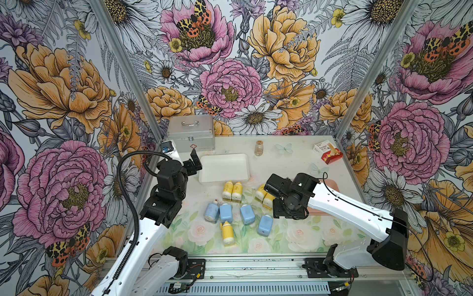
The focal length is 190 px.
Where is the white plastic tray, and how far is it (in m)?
(234, 167), 1.115 m
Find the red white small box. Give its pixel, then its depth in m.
(329, 154), 1.091 m
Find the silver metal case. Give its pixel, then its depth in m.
(189, 133), 1.073 m
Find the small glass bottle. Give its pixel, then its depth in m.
(259, 148), 1.131 m
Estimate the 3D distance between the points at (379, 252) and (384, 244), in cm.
3.8
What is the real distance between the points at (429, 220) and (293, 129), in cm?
77.5
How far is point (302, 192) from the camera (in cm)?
49.9
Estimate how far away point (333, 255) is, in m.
0.658
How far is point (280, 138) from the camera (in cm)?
127.7
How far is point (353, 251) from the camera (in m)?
0.560
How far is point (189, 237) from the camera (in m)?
0.837
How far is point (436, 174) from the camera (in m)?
0.648
